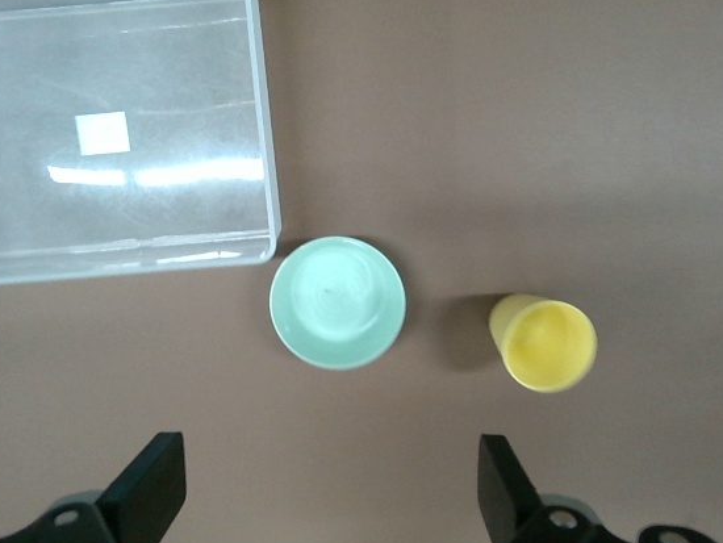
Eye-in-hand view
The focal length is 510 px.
Please say if the cup at (x=544, y=338) is on the left or right of the tool.
A: left B: right
B: right
Advance the TCP 60cm along its approach direction: would it remain short of the cup at (x=544, y=338)?
A: Yes B: No
B: No
